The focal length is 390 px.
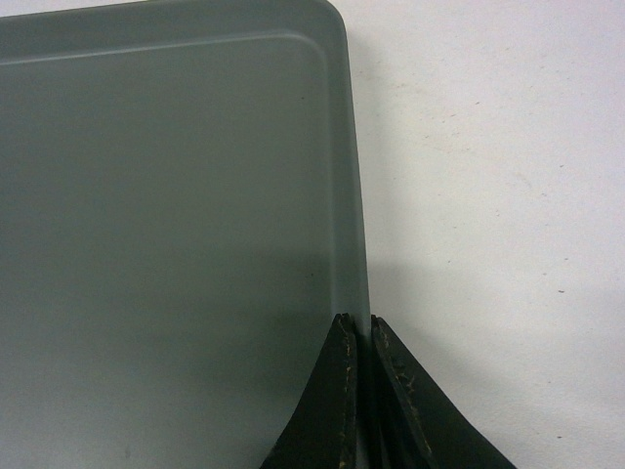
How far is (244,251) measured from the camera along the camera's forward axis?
0.398 ft

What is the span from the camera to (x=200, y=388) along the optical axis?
103 mm

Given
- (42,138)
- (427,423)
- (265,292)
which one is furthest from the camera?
(42,138)

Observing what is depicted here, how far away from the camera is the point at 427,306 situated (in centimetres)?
11.4

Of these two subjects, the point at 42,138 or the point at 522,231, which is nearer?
the point at 522,231

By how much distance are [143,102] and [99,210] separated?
2.04 inches

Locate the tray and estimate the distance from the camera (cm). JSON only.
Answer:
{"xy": [176, 194], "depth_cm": 13.5}

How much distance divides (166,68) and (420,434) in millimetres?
167

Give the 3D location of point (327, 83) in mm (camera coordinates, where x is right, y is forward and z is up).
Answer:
(4, 151, 62)

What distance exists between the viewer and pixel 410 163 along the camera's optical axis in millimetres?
141

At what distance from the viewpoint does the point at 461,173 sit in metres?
0.14

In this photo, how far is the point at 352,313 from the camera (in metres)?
0.10

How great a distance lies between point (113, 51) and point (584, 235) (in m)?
0.20

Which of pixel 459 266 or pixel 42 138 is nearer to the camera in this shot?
pixel 459 266

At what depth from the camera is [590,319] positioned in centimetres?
10.9

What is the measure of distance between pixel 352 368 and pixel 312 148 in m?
0.08

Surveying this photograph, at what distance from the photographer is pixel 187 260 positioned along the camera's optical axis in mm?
122

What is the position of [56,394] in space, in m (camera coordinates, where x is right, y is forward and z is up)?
(-0.070, 0.105, -0.041)
